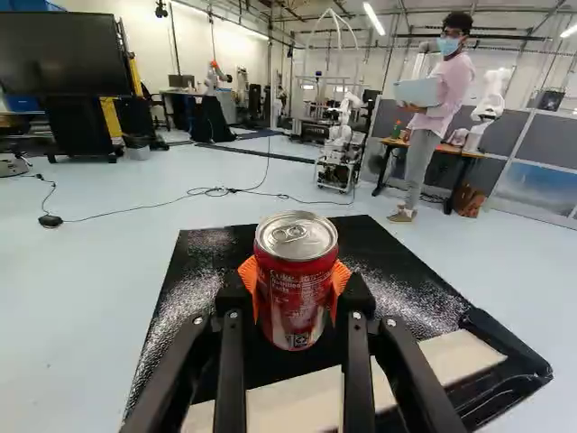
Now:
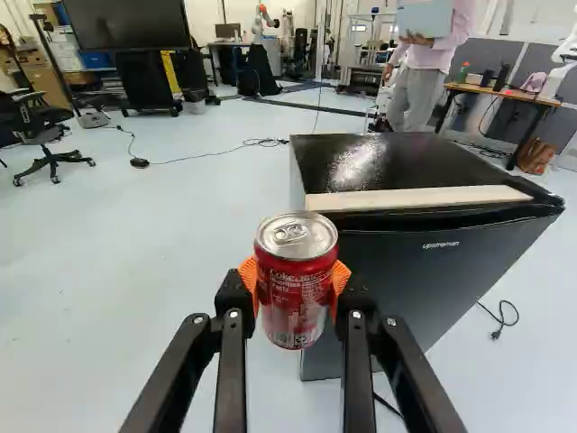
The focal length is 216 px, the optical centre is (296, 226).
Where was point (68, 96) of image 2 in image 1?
out of view
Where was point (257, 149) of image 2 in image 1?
[202, 199]
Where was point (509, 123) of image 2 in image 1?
[441, 172]
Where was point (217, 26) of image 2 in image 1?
[171, 76]
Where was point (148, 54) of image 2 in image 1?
[83, 100]
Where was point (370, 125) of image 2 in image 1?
[320, 174]
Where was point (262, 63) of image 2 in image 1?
[216, 113]
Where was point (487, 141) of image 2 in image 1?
[425, 187]
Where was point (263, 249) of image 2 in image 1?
moved
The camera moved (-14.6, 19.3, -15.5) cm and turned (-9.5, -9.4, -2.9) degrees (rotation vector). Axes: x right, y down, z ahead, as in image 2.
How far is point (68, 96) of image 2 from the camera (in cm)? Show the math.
Match in image 1: out of view, so can't triangulate
Depth ≈ 310.1 cm
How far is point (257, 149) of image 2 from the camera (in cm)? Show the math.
Match in image 1: (202, 199)
Lens distortion: small
Corrected for the turn = (202, 199) rotated by (9.5, 9.4, 2.9) degrees = (242, 160)
Disparity in x = 242 − 257 = -15 px
Pixels from centre = 242 − 296 = -54 px
Depth = (focal length × move right − pixels from centre × move ahead) ÷ disparity = (216 × (-14.6) − (-54) × (-15.5)) ÷ (-15) = (-3153.6 − 837) ÷ (-15) = -3990.6 ÷ (-15) = 266.0 cm
